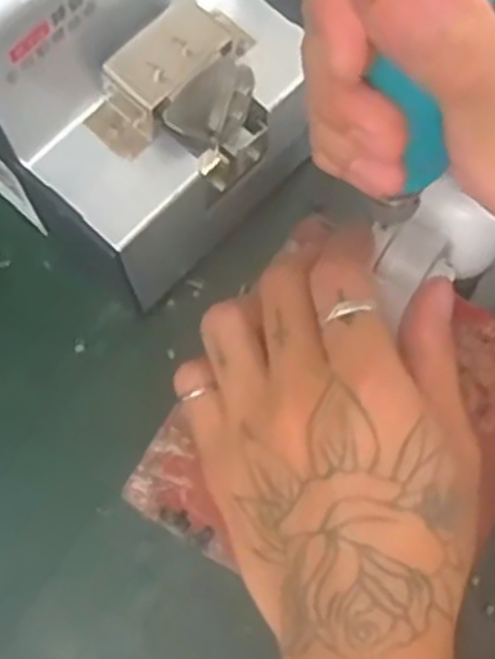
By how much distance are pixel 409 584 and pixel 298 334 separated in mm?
90

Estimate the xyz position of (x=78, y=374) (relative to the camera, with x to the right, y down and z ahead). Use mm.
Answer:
(-76, 21, 389)

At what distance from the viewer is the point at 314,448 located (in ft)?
0.907

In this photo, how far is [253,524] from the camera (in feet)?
0.967

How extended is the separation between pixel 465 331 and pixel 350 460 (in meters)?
0.106

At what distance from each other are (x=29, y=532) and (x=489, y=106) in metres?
0.255

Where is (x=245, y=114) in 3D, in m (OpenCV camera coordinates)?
(0.000, -0.084, 0.340)

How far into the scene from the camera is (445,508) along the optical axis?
27.4 cm

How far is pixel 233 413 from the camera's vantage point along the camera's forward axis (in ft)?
0.972

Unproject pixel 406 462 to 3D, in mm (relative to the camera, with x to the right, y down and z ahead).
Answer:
(51, 43, 269)

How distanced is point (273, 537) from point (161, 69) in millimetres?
172

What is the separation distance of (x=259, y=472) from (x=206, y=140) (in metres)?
0.136

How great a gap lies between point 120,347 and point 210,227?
69mm

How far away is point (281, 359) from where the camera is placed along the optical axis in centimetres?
29.1

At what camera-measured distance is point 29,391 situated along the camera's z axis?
0.387 meters

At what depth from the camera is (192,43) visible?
0.322 m

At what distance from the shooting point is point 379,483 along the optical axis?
270 mm

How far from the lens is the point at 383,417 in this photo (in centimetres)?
27.0
